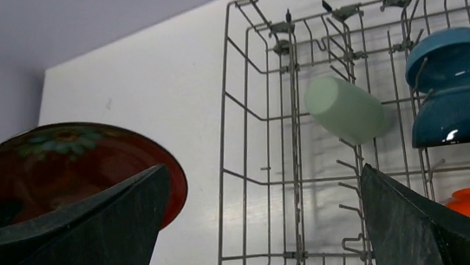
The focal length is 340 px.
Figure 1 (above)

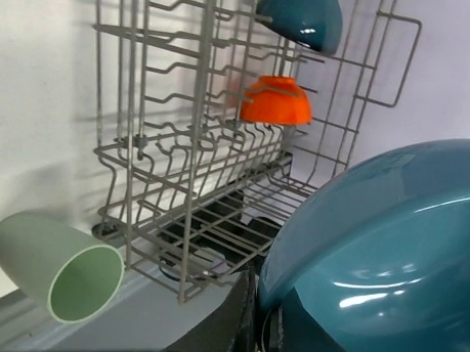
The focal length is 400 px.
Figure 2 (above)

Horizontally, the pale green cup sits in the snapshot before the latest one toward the right.
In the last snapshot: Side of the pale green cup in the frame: left.
